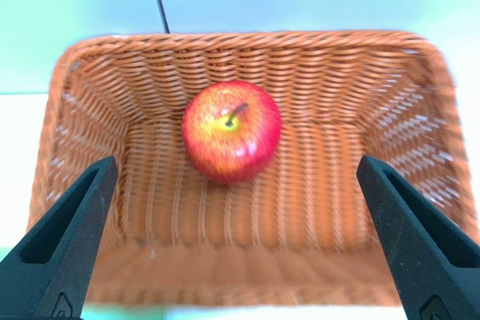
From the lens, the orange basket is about 279 mm away.
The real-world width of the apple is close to 73 mm.
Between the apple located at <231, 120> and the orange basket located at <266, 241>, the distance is 112 mm.
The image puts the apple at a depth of 232 mm.
